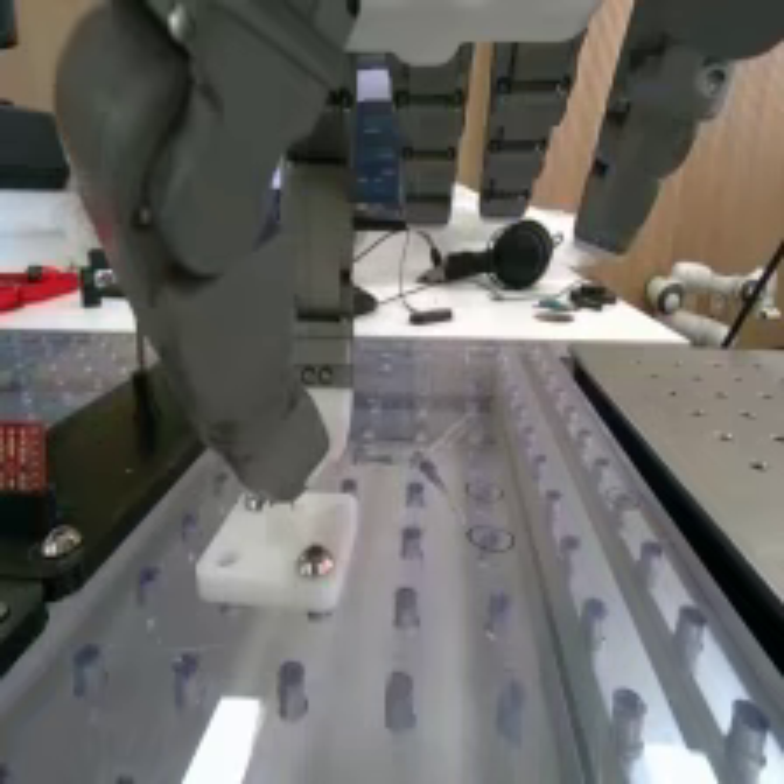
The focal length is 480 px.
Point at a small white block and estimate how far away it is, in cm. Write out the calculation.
Location: (250, 561)
Endpoints: (204, 553), (351, 553)
Size in pixels = 351 - 204 = 147 px
Real size: about 4.1 cm
Depth = focal length * real size / size in pixels = 480 * 4.1 / 147 = 13.4 cm
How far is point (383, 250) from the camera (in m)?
1.095
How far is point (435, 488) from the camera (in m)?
0.180
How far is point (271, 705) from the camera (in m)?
0.104
